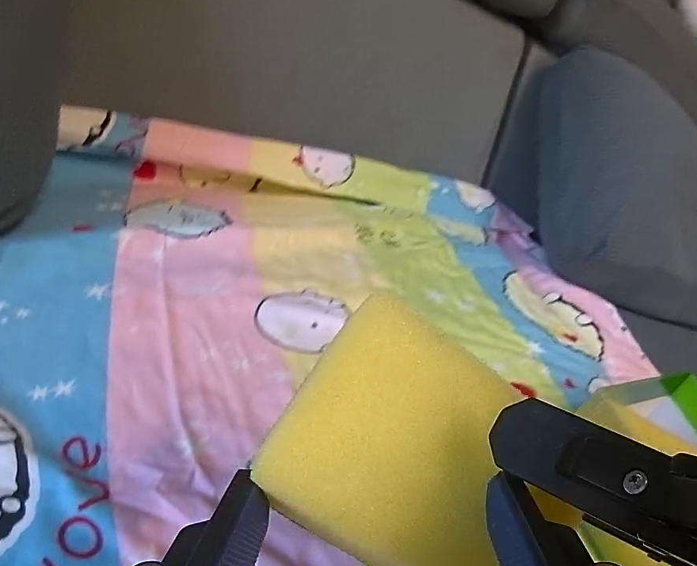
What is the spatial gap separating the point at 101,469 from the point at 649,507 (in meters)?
0.242

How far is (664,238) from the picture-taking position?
608 millimetres

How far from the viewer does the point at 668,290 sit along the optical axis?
0.660m

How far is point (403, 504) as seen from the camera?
4.20 inches

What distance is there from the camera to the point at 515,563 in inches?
3.24

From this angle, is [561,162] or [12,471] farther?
[561,162]

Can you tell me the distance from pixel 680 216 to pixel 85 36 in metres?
0.821

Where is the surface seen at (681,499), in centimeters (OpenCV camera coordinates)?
(5.7, 3.5, 6.3)

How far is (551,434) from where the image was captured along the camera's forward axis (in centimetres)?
9.6

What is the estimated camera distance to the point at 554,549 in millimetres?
75

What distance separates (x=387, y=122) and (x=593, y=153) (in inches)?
10.67

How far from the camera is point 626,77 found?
55.5 cm

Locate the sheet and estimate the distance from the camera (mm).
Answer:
[165, 321], 324 mm

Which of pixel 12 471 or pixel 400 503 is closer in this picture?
pixel 400 503

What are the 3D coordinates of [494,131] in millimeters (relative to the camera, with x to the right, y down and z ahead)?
(213, -233, 685)

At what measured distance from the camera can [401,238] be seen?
547 millimetres

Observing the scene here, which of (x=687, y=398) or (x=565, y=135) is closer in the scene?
(x=687, y=398)

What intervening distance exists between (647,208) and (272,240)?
1.621 feet
